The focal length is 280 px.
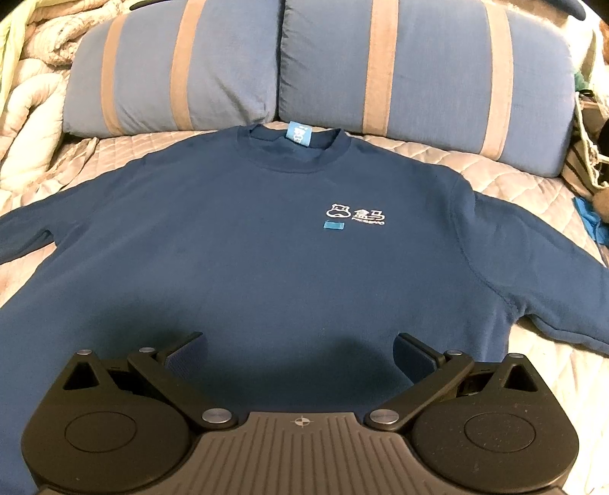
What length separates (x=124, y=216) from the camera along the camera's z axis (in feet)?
0.981

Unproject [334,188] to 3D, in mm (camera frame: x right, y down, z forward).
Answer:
(38, -98, 347)

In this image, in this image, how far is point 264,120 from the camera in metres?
0.499

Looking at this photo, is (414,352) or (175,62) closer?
(414,352)

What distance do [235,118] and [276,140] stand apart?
0.138m

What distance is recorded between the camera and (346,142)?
0.407 metres

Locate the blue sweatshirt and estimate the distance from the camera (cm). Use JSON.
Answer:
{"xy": [267, 244], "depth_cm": 27.6}

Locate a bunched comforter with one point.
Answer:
(27,103)

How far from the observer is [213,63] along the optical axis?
1.403ft

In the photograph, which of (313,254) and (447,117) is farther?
(447,117)

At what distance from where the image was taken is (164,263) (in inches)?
10.03

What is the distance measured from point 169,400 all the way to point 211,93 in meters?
0.565

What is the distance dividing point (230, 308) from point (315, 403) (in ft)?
0.329

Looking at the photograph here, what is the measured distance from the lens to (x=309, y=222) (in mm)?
300

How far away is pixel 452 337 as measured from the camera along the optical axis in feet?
0.609

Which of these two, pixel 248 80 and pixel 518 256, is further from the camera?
pixel 248 80

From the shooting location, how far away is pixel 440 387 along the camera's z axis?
2.64 inches

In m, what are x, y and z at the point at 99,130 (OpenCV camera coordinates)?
(-0.504, -0.338, 0.515)

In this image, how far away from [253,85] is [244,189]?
269 millimetres

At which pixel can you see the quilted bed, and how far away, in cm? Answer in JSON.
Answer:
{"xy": [476, 179], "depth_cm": 35.5}
